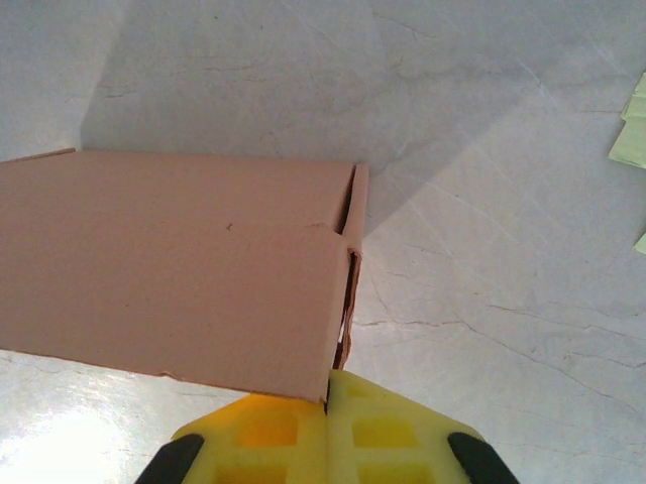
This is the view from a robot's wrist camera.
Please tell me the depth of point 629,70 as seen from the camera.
It's 15.8 centimetres away.
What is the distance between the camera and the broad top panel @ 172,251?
Depth: 9.8 centimetres.
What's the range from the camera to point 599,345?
Its depth is about 20.0 centimetres.
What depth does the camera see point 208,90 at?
Looks like 18.6 centimetres.
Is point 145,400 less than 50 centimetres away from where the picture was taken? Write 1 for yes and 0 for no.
1
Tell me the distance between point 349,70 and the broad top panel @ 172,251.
I get 12.0 centimetres.
